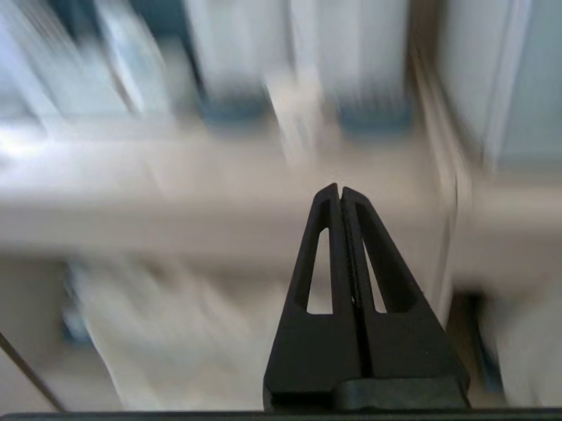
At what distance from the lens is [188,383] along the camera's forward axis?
0.810m

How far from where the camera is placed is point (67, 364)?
0.901 m

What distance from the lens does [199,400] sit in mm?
780

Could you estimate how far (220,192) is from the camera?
0.485 metres

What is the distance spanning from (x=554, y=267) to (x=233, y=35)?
0.606 meters

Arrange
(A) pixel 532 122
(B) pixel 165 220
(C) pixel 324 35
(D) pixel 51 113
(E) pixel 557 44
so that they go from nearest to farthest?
(E) pixel 557 44 < (A) pixel 532 122 < (B) pixel 165 220 < (C) pixel 324 35 < (D) pixel 51 113

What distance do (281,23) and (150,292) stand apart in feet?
1.943

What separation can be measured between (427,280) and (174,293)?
0.517 m

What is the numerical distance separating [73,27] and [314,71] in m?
0.513

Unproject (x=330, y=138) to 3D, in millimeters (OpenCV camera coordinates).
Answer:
(76, -110, 585)

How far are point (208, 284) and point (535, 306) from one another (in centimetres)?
58.0

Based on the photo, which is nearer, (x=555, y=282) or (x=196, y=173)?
(x=555, y=282)

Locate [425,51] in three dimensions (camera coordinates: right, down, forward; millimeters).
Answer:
(317, -348, 817)

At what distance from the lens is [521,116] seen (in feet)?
1.371

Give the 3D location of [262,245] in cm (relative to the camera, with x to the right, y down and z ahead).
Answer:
(-2.3, 4.5, 49.9)

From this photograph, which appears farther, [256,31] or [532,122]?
[256,31]

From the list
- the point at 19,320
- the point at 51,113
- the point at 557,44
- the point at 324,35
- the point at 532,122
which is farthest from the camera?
the point at 19,320

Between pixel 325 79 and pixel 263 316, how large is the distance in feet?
1.470

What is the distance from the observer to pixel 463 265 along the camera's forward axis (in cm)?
45.2

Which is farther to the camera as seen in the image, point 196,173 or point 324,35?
point 324,35

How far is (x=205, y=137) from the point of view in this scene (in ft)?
2.102

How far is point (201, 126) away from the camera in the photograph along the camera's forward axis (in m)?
0.674

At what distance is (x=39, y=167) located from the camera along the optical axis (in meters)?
0.608
